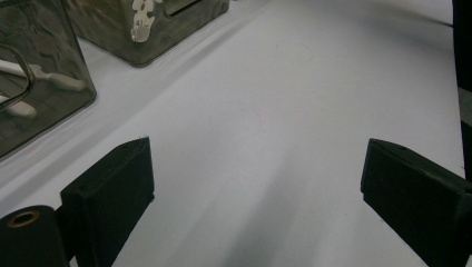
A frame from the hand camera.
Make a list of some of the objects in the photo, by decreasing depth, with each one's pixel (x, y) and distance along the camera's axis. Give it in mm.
1. transparent gray plastic bin: [137, 31], 180 mm
2. white plastic utensil: [65, 82], 150 mm
3. transparent gray plastic bin: [45, 79], 138 mm
4. white plastic utensil: [23, 109], 137 mm

